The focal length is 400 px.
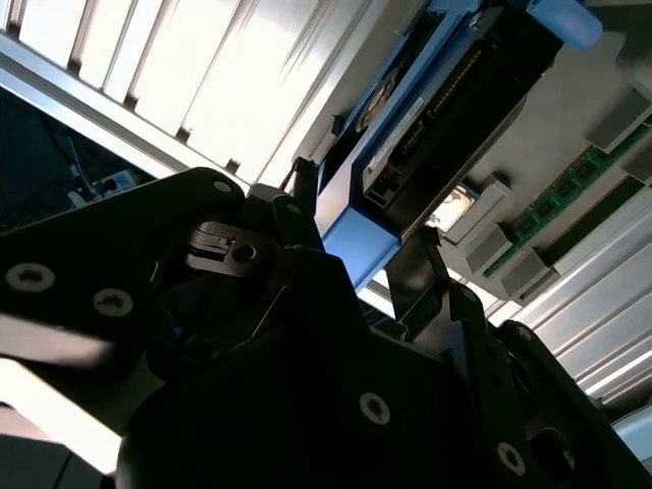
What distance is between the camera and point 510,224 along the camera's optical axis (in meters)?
0.286

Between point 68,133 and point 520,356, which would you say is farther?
point 68,133

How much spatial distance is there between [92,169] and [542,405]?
1326 mm

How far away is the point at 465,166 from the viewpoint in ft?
0.396

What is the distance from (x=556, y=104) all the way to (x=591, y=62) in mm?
27

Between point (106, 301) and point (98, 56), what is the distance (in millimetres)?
257

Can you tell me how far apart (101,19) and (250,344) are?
0.864 ft

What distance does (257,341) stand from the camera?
3.00 inches

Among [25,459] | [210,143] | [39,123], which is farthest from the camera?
[39,123]

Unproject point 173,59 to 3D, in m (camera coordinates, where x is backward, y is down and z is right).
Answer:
(-0.255, -0.117, -0.096)

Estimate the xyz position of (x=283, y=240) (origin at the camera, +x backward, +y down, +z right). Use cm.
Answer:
(-10.0, 0.0, -1.0)

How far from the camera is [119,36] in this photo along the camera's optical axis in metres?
0.251

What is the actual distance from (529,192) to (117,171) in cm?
117.7

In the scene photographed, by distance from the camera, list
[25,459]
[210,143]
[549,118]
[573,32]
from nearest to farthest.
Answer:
1. [573,32]
2. [549,118]
3. [210,143]
4. [25,459]

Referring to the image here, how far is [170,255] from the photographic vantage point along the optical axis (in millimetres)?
97

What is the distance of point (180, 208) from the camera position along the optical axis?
0.303ft

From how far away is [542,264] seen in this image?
28.1 centimetres

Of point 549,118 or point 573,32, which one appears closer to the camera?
point 573,32

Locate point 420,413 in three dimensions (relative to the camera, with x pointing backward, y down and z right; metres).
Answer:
(-0.073, 0.031, 0.018)

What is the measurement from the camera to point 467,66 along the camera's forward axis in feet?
0.356

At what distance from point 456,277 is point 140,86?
0.880 feet

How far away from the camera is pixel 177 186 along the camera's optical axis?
0.098m

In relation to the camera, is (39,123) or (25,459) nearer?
(25,459)
